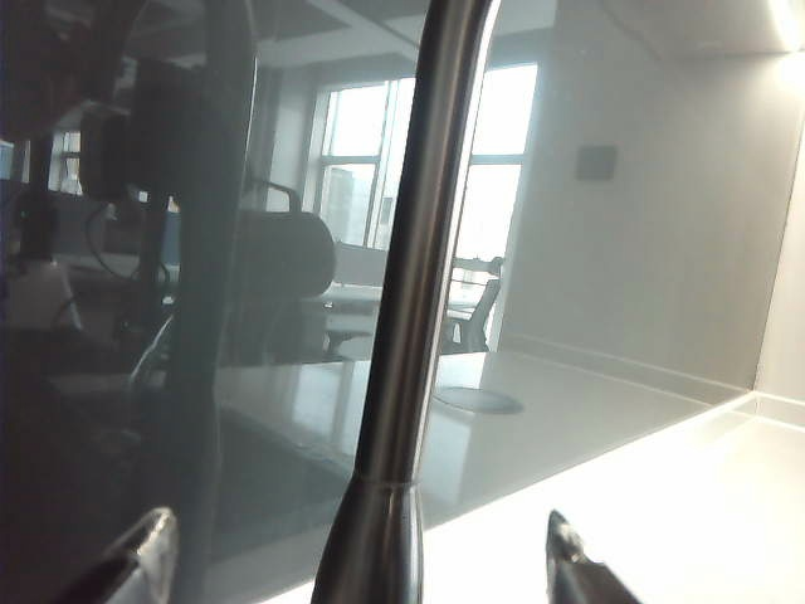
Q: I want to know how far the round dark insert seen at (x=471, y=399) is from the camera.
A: It's roughly 39.6 cm from the lens.
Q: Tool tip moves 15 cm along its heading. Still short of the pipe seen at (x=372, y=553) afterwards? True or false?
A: False
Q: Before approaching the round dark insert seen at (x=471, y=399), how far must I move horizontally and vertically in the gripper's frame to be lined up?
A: It's 4.7 cm to the right and 17.1 cm down in the gripper's frame.
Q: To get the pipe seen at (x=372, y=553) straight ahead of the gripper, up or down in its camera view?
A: Go down.
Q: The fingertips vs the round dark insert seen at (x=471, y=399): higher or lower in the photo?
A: In the photo, the fingertips appear lower than the round dark insert seen at (x=471, y=399).
